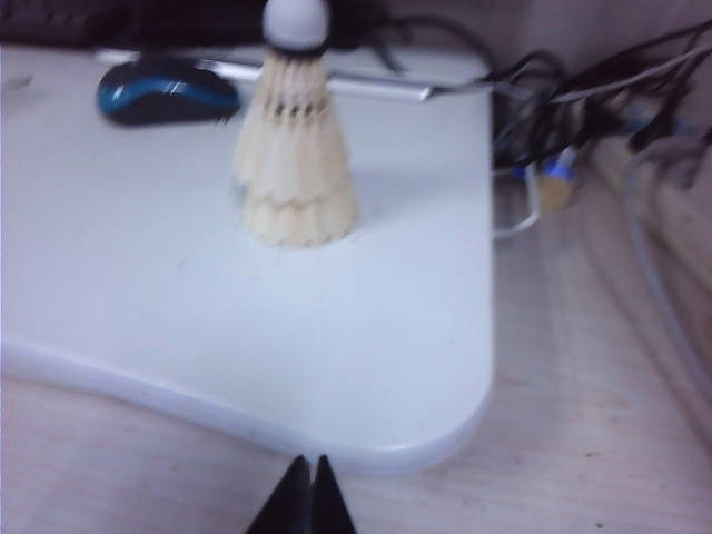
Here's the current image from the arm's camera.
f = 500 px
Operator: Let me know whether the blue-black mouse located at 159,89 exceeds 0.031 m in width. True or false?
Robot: True.
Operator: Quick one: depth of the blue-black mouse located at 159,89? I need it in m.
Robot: 0.342 m.
